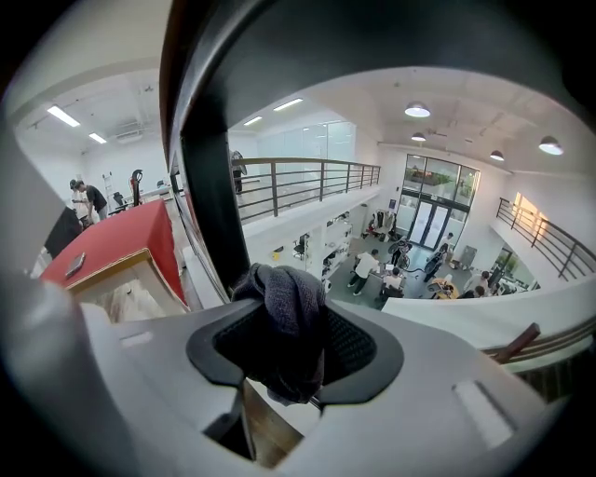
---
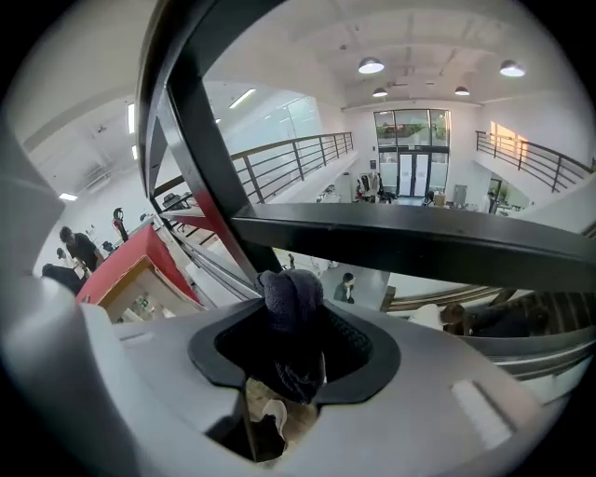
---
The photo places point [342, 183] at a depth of 6.91 m.
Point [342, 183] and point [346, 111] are 3.45 m apart.
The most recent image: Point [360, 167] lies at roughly 6.19 m from the camera.
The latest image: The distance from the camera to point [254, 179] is 1.83 m.
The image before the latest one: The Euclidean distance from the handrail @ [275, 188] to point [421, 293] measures 5.04 m.
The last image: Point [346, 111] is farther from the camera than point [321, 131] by 1.21 m.
